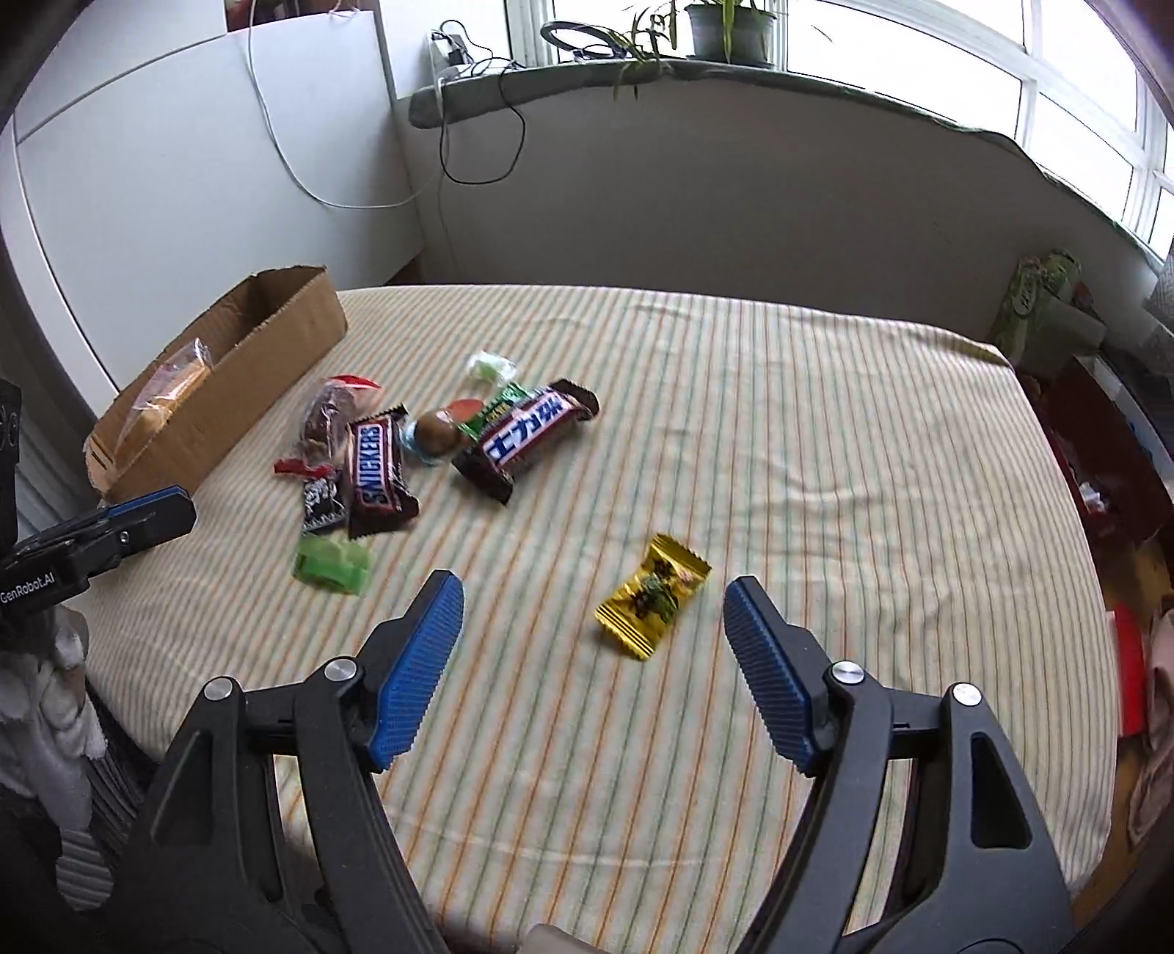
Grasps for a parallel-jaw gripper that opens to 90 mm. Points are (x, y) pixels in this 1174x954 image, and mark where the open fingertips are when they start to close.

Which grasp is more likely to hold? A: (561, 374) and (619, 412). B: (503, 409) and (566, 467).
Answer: B

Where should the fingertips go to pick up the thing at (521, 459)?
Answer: [[536, 383], [607, 431]]

